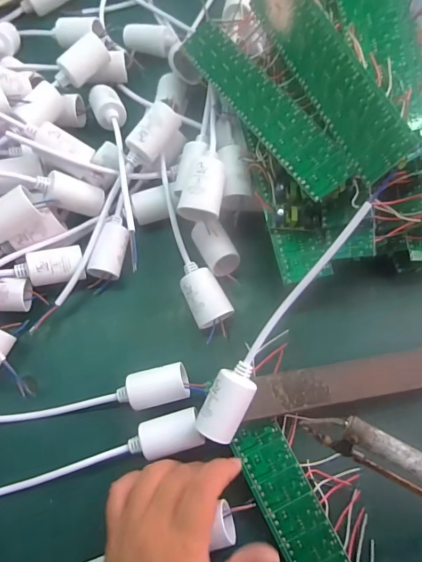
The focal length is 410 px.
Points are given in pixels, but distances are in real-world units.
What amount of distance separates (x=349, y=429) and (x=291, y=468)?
9.8cm

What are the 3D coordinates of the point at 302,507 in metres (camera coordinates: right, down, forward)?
(0.064, 0.159, 0.273)

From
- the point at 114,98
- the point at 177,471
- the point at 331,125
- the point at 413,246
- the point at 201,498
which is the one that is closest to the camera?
the point at 201,498

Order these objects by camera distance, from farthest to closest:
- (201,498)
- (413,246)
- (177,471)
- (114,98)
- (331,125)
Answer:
(114,98) > (413,246) > (331,125) > (177,471) > (201,498)

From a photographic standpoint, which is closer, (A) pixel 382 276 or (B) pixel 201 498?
(B) pixel 201 498

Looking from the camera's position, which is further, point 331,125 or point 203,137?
point 203,137

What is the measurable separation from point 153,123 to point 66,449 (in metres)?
0.301

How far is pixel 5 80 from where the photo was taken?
37.1 centimetres

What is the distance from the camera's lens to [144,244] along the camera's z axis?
0.363 m

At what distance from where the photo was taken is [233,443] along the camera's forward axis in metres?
0.290

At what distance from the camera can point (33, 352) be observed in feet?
1.114

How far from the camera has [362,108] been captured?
10.59 inches

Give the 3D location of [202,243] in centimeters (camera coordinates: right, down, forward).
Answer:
(-0.6, -3.0, 34.2)

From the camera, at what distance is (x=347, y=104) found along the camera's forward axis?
27.8 centimetres

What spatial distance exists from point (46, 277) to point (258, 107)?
0.213 meters

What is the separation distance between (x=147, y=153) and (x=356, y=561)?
34.4 centimetres

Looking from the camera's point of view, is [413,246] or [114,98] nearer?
[413,246]

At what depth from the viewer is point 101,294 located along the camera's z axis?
14.07 inches

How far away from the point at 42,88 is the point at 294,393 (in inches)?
13.15

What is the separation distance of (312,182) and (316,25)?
115 mm

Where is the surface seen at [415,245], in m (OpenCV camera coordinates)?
(0.165, -0.028, 0.326)

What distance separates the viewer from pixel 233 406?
0.265 m

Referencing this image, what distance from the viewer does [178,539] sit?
0.732 ft
